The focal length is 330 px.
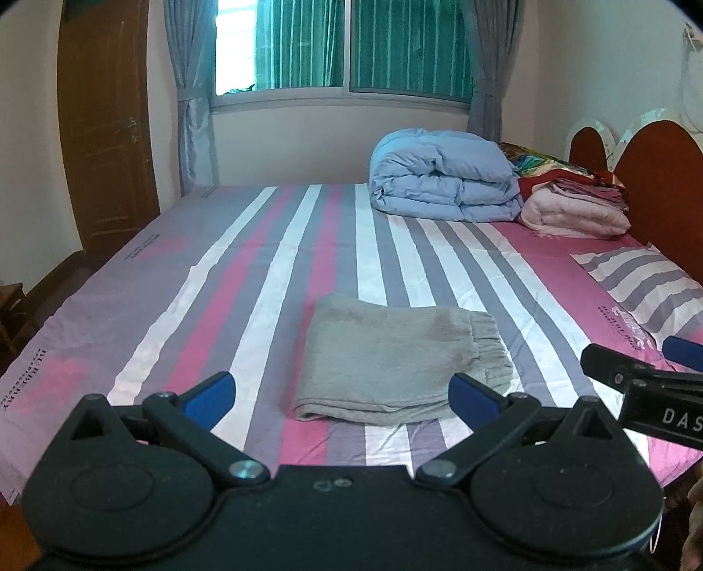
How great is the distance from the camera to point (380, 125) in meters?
1.707

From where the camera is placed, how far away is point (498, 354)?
1.433 ft

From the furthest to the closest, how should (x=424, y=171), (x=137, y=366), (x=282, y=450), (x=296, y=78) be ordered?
1. (x=296, y=78)
2. (x=424, y=171)
3. (x=137, y=366)
4. (x=282, y=450)

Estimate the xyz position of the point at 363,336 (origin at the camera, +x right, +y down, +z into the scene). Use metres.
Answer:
(0.027, 0.054, 0.518)

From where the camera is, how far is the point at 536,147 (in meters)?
1.729

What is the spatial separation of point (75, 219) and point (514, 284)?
9.277ft

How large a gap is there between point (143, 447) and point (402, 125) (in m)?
2.007

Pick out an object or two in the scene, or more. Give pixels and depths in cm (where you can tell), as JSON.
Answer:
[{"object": "bed", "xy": [246, 281], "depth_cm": 70.8}, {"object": "window", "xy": [343, 48]}, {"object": "headboard", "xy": [659, 176]}]

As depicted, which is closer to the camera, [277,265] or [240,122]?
[277,265]

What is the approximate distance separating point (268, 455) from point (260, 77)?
207.0 centimetres

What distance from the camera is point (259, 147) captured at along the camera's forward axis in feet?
5.684

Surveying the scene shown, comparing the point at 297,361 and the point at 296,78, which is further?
the point at 296,78

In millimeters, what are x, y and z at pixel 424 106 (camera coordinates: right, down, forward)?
(469, -1178, 1673)

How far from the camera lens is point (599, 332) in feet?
1.865

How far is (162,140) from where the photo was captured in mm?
1657

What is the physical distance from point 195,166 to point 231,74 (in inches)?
26.21

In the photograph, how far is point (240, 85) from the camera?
5.407 feet

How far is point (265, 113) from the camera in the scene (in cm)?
162.4
